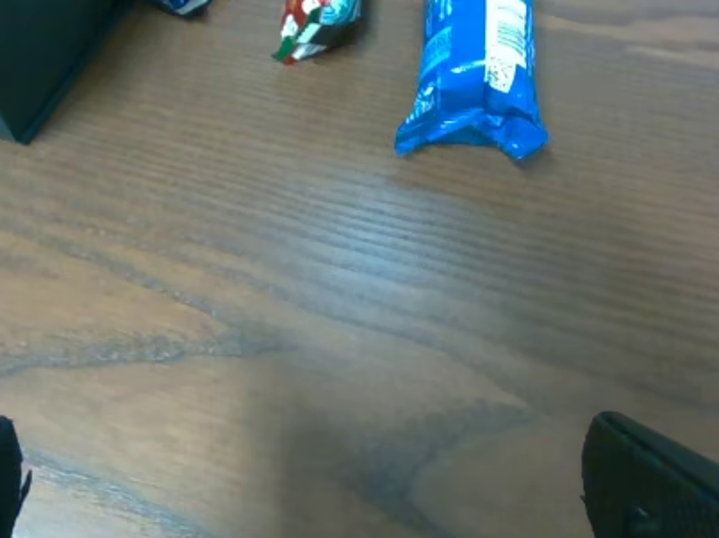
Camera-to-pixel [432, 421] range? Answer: 18.7 cm
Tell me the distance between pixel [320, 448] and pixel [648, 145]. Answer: 18.3 cm
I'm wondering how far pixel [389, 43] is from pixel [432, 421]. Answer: 17.1 cm
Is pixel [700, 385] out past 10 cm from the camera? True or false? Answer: true
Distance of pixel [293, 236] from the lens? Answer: 21.3 cm
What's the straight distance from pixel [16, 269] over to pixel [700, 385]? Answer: 23.6 cm
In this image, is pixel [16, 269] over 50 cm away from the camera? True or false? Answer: false
